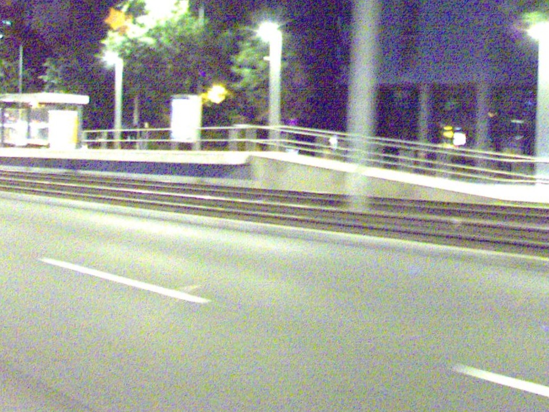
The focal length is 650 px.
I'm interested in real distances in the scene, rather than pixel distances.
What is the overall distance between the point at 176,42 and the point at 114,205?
30.0m

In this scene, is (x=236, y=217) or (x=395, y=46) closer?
(x=236, y=217)

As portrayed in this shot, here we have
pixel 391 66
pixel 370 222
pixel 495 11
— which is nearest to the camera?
pixel 370 222

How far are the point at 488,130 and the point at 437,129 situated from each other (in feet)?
31.9

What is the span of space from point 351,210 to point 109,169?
16457mm

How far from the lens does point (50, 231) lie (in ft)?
36.1

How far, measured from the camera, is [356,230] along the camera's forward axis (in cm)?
1012

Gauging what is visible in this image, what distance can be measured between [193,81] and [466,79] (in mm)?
19055

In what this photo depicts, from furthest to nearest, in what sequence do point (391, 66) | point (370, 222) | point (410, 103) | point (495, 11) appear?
point (410, 103)
point (391, 66)
point (495, 11)
point (370, 222)

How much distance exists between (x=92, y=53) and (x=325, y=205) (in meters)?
43.9

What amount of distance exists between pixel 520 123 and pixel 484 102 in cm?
613

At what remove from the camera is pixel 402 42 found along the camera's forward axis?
1898 inches

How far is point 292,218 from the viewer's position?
11.2 meters

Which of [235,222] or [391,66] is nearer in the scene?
[235,222]

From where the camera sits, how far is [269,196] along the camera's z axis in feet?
62.0

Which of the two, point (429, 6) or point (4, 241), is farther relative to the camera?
point (429, 6)

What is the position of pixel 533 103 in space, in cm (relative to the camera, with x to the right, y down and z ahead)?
(2011, -763, 4879)

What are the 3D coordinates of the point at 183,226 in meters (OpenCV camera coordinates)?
(-1.48, 0.32, 11.18)

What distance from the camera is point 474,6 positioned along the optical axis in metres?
43.4

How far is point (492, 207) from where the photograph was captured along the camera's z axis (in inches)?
544

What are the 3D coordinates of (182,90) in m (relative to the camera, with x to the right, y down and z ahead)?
(-6.60, -8.19, 47.54)

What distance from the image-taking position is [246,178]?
71.6 ft

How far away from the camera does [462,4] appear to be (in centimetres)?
4423
